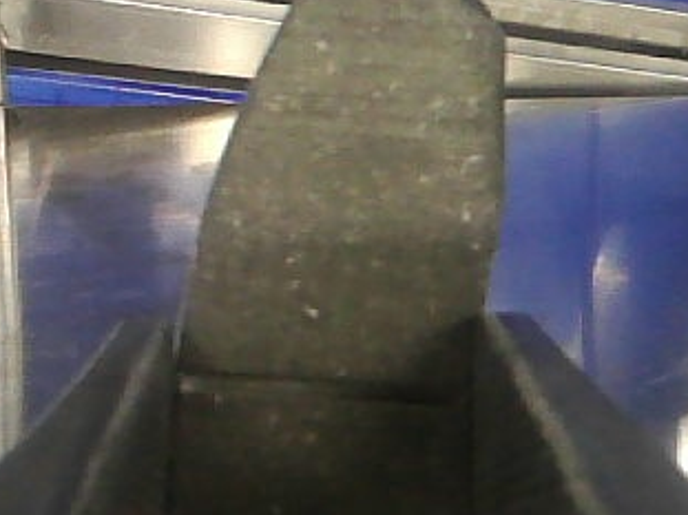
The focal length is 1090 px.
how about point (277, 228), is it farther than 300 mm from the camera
no

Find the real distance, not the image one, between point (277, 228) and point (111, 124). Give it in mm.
522 mm

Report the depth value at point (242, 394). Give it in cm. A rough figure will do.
12 cm

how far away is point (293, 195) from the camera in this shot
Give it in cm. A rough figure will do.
12 cm

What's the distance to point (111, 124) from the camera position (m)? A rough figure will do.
0.62 m

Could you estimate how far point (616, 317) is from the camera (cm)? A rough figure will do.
53 cm

